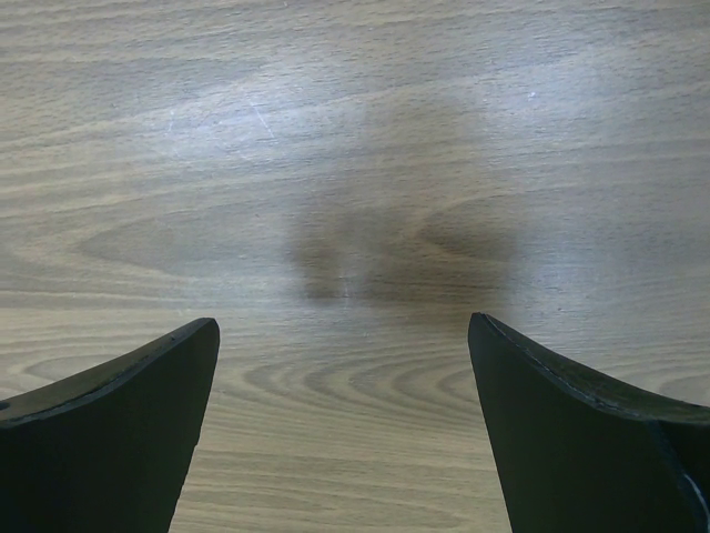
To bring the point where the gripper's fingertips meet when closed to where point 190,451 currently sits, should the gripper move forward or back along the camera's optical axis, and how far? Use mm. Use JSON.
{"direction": "back", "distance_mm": 26}

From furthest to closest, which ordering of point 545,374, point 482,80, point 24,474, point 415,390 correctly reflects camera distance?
1. point 415,390
2. point 482,80
3. point 545,374
4. point 24,474

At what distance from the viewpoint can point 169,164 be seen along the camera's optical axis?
0.183 m

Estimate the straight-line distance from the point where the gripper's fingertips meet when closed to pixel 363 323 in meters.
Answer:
0.042

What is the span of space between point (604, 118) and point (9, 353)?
29.6 centimetres

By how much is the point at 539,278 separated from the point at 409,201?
0.194ft

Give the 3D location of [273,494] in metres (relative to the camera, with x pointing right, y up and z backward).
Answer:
(-0.044, -0.117, -0.227)

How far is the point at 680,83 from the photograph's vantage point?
0.476 ft

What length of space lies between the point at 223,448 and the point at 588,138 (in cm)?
21.5

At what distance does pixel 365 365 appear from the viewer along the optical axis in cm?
19.6

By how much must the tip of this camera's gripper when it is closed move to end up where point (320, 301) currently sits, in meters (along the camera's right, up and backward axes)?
(-0.011, 0.006, -0.041)

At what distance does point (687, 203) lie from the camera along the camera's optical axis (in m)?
0.155

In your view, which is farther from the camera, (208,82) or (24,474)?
(208,82)

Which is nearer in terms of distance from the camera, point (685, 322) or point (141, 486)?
point (141, 486)

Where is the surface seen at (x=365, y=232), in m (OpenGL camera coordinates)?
(0.003, 0.015, -0.178)

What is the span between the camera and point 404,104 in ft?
0.529

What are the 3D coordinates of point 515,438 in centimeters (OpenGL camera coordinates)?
(3.9, -4.1, -10.6)

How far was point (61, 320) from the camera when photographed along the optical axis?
0.708ft

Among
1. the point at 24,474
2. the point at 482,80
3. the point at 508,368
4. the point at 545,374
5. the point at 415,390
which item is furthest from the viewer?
the point at 415,390

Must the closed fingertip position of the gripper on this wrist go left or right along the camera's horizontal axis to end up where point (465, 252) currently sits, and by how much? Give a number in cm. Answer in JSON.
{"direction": "right", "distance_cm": 4.8}

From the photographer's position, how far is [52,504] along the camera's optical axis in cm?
7.0

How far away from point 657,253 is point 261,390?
17.6cm

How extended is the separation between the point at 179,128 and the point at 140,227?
0.048m

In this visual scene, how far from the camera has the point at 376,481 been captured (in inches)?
8.39

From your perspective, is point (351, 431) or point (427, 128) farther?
point (351, 431)

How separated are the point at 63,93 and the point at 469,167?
170mm

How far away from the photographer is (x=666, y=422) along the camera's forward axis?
56mm
